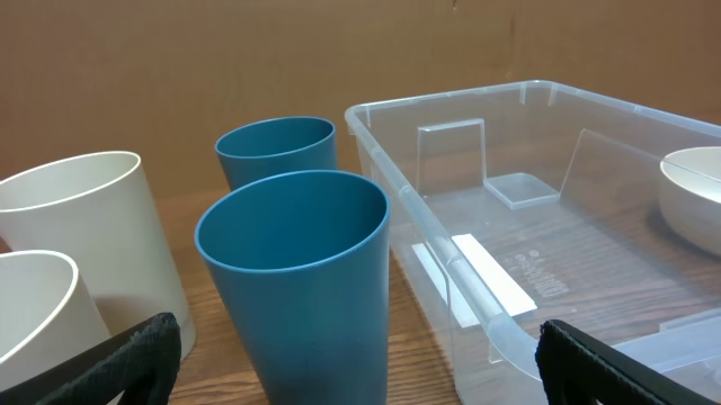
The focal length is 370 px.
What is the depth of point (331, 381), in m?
0.170
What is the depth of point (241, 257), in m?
0.201
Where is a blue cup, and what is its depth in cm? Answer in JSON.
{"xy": [291, 235], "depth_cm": 22.1}
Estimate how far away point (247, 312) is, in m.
0.147
